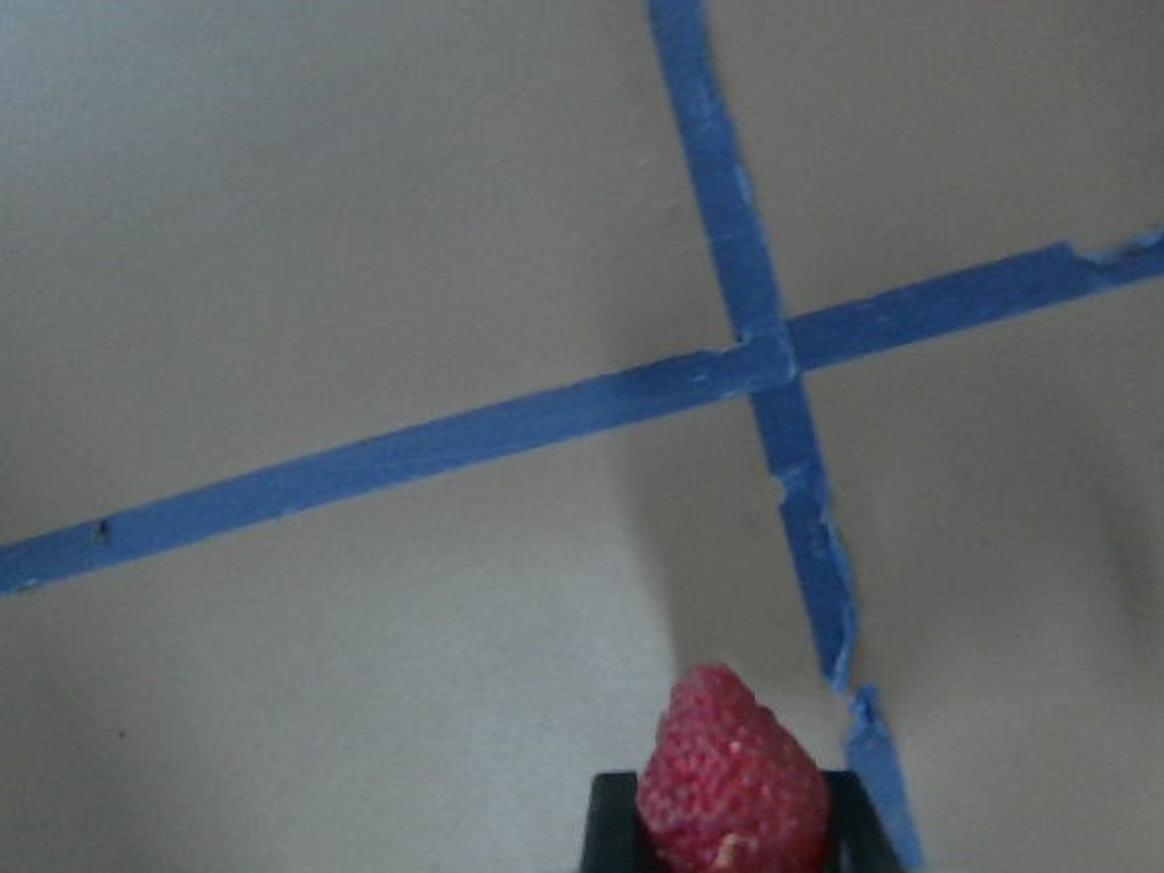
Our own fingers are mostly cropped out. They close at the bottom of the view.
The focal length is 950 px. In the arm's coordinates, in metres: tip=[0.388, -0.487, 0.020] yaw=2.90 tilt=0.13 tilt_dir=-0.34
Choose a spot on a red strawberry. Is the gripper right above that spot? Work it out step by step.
Red strawberry: at (733, 806)
Where the gripper would land: (726, 831)
Error right in the picture ≈ 0.003 m
Error up in the picture ≈ 0.014 m
Picture right, in the arm's axes = (cos(yaw), sin(yaw)) = (cos(2.90), sin(2.90)) = (-0.971, 0.239)
Picture up, in the arm's axes = (-sin(yaw), cos(yaw)) = (-0.239, -0.971)
Move = error right * picture right + error up * picture up = 0.003 * (-0.971, 0.239) + 0.014 * (-0.239, -0.971) = (-0.006, -0.013) m
Target = tip + move = (0.388, -0.487) + (-0.006, -0.013) = (0.382, -0.500) m
Length of the move = sqrt((-0.006)^2 + (-0.013)^2) = 0.014 m
Lined up (within 0.02 m)? 0.014 < 0.02, so yes
